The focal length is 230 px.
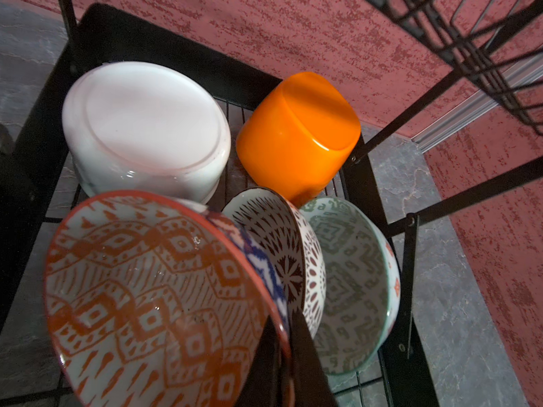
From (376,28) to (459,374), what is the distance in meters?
0.447

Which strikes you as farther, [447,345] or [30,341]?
[447,345]

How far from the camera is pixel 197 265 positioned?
0.136 m

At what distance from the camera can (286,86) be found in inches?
7.72

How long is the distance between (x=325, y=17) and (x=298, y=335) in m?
0.342

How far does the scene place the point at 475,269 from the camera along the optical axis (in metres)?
0.451

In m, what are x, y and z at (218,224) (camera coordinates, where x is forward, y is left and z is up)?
(0.076, 0.017, -0.006)

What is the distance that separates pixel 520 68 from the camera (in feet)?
1.258

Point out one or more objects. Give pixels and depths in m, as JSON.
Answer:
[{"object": "red-and-white bowl", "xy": [150, 299], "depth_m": 0.139}]

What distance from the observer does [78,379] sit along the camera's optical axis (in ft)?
0.376

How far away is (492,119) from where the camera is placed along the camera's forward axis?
438 millimetres

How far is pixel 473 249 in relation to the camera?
0.457 metres

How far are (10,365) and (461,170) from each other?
68.2 centimetres

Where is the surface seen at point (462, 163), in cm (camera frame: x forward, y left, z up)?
(48.2, -41.9, 8.1)

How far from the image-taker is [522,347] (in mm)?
386

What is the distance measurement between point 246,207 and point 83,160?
98 mm

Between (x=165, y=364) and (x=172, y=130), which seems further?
(x=172, y=130)

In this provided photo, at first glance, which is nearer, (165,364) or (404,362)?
(165,364)
